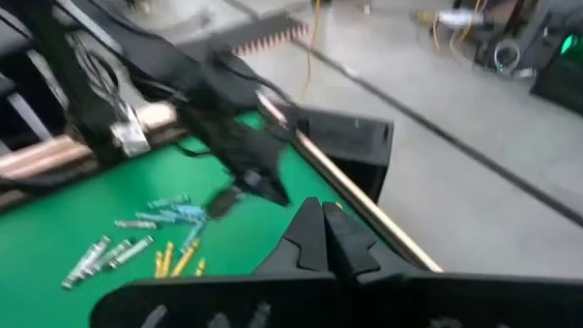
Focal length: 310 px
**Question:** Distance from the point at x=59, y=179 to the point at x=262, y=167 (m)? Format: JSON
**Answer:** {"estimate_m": 0.57}

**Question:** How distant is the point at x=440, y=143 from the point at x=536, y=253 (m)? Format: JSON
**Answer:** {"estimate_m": 0.83}

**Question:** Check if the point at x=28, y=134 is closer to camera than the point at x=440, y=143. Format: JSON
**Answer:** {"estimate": true}

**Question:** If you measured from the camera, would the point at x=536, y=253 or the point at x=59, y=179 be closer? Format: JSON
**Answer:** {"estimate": "point at x=59, y=179"}

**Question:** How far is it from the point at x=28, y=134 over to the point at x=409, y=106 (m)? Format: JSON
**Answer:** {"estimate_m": 2.26}

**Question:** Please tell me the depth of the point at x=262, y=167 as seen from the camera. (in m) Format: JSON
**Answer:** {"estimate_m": 0.46}

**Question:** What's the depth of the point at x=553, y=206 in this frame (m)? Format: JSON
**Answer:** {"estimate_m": 1.66}

